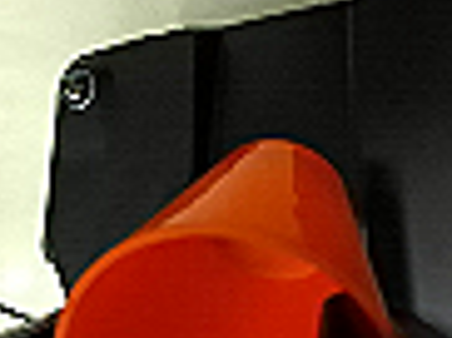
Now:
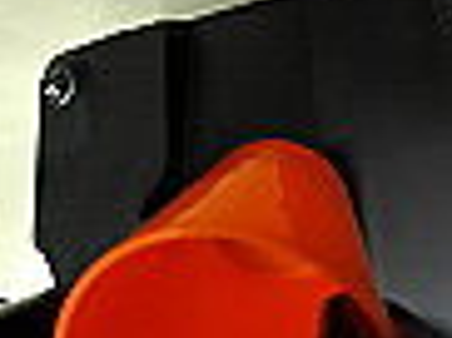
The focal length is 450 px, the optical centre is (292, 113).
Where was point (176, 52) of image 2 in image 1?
[204, 59]
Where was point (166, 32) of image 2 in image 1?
[195, 38]
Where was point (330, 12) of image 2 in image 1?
[373, 24]
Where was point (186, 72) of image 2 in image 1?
[213, 80]
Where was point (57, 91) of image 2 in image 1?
[74, 95]
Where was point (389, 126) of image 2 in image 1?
[435, 144]
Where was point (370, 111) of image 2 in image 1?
[414, 128]
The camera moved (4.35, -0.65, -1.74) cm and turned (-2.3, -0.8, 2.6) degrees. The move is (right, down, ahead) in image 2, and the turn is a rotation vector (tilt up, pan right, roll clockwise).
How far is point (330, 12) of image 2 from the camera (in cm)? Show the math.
Same point in image 1: (373, 24)
Lens distortion: small
With the camera's turn undone = (373, 24) rotated by (2.3, 0.8, -2.6) degrees = (376, 1)
Shift in x = 376 - 330 = 46 px
Pixels from centre = 376 - 292 = 84 px
Depth = (focal length × move right - pixels from centre × move ahead) / shift = (450 × 4.35 - 84 × (-1.74)) / 46 = (1957.5 - (-146.16)) / 46 = 2103.66 / 46 = 45.7 cm
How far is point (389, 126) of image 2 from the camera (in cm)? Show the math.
Same point in image 1: (435, 144)
Lens distortion: small
With the camera's turn undone = (435, 144) rotated by (2.3, 0.8, -2.6) degrees = (443, 119)
Shift in x = 443 - 389 = 54 px
Pixels from centre = 443 - 292 = 151 px
Depth = (focal length × move right - pixels from centre × move ahead) / shift = (450 × 4.35 - 151 × (-1.74)) / 54 = (1957.5 - (-262.74)) / 54 = 2220.24 / 54 = 41.1 cm
